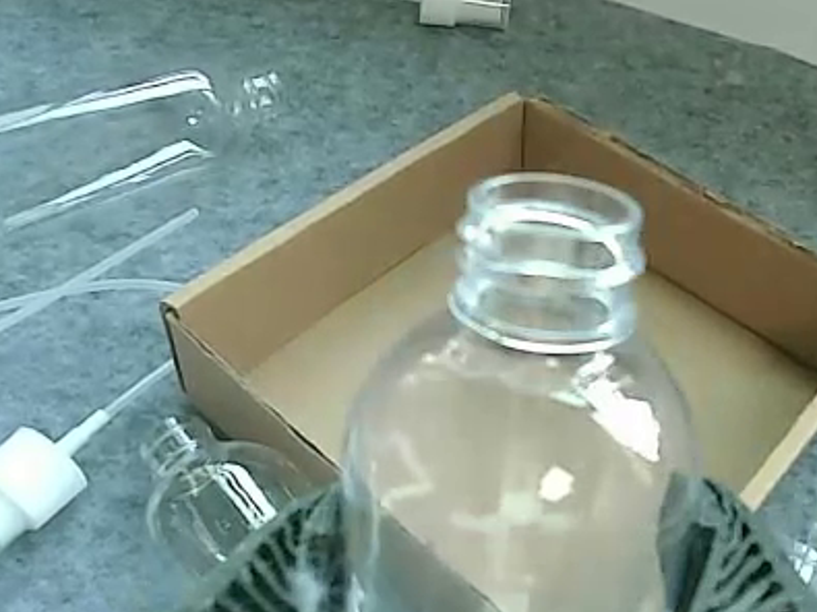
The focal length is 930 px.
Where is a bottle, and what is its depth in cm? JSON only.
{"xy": [46, 160], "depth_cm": 33.8}
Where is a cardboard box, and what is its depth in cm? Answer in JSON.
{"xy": [764, 325], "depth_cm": 31.7}
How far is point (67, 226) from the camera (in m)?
0.319
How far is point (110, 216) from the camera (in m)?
0.326
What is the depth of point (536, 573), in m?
0.108
